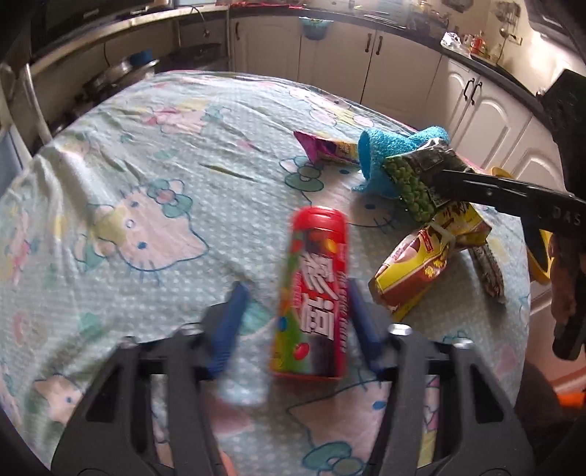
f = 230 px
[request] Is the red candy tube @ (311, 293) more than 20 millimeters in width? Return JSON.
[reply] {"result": true}
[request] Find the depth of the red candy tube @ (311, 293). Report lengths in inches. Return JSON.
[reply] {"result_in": 4}
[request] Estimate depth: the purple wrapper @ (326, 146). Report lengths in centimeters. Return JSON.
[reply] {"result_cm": 17}
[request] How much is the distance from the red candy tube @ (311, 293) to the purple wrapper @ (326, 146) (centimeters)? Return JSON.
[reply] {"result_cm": 13}
